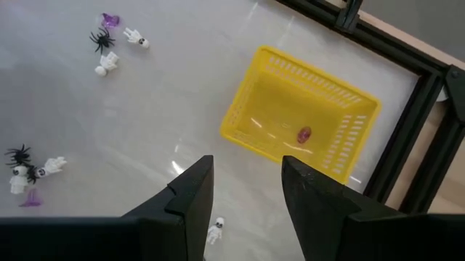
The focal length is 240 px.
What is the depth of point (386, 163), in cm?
31.0
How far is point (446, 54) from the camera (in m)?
0.32
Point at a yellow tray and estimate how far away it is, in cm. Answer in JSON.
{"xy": [291, 98], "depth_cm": 31.5}
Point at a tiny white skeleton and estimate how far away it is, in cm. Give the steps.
Pixel: (136, 39)
Opposite edges: (126, 29), (145, 48)
Size in the image = √((145 - 126)² + (48 - 29)²) = 27 px
Physical size ≈ 3.7 cm
Distance = focal length × physical size / size in the image = 240 × 3.7 / 27 = 32.9 cm
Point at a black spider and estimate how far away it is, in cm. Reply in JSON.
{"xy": [102, 40], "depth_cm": 31.2}
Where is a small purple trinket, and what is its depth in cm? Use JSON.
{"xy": [110, 22], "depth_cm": 31.3}
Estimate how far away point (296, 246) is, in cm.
32.0
